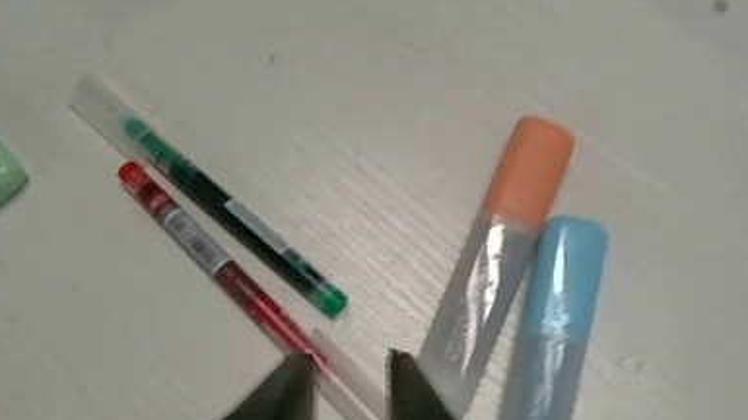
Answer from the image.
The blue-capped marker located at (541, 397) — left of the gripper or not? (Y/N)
N.
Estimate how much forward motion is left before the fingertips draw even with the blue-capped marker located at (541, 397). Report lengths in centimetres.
5.5 cm.
